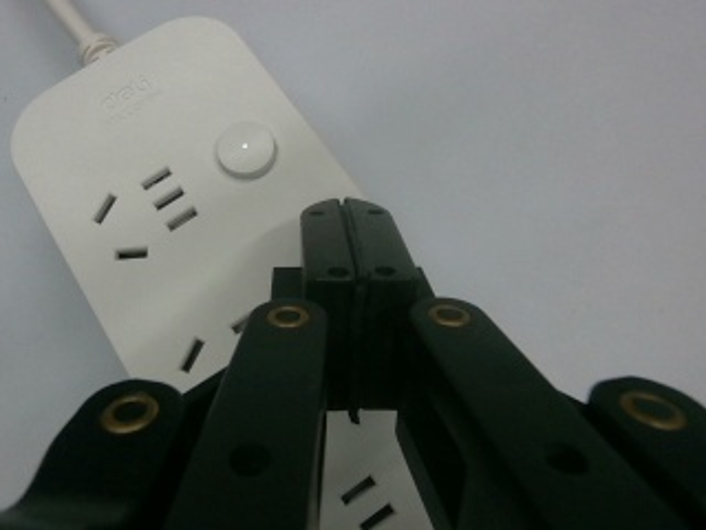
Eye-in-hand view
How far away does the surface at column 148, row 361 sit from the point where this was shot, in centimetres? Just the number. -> 10.4
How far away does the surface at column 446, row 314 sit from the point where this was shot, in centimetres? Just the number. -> 7.8
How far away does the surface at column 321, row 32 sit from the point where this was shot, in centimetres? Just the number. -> 16.6
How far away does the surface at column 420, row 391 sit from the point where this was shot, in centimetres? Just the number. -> 7.2
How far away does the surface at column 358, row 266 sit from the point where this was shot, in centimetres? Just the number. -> 8.4
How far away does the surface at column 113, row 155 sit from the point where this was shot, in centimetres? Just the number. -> 11.6
